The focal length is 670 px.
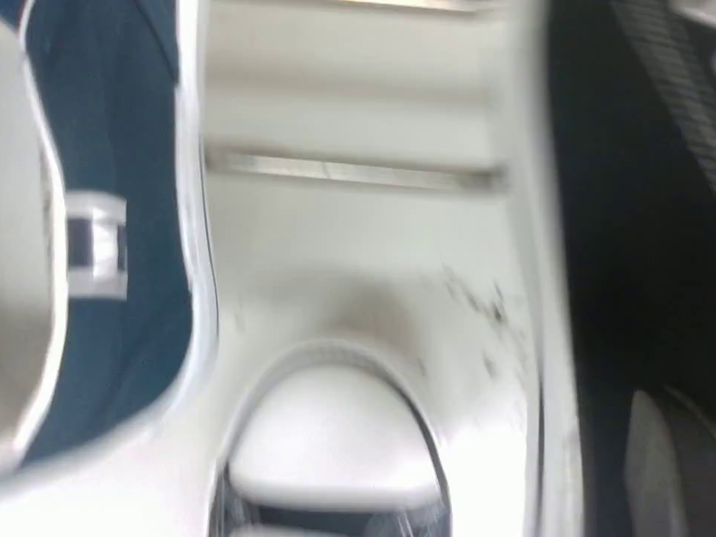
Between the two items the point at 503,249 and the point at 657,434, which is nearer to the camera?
the point at 657,434

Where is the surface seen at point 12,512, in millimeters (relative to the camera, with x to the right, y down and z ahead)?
(-142, 100, 287)

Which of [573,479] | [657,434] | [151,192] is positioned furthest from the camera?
[573,479]

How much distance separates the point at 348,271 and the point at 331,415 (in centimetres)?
6.1

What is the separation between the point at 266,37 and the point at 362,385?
0.15 m

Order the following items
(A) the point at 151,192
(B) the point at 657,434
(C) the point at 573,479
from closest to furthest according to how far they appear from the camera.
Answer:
1. (B) the point at 657,434
2. (A) the point at 151,192
3. (C) the point at 573,479

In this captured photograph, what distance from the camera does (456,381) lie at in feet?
0.92

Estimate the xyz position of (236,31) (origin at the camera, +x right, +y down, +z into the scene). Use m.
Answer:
(-0.052, -0.102, 0.297)

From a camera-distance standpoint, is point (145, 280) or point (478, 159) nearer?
point (145, 280)

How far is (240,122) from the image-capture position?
11.54 inches

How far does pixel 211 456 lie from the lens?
28.4 centimetres

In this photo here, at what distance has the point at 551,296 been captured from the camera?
0.919 feet

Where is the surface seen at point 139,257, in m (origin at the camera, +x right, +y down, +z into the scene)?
(-0.058, -0.003, 0.183)

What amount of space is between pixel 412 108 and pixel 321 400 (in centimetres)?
13.0

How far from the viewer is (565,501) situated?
0.27 m

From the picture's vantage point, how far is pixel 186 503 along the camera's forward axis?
283mm

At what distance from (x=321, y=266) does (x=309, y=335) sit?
29 mm

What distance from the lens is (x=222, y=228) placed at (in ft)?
0.95

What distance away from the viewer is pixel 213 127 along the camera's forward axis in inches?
11.55

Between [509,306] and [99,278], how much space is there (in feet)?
0.55

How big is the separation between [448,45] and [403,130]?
4.2cm

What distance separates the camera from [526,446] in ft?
0.91
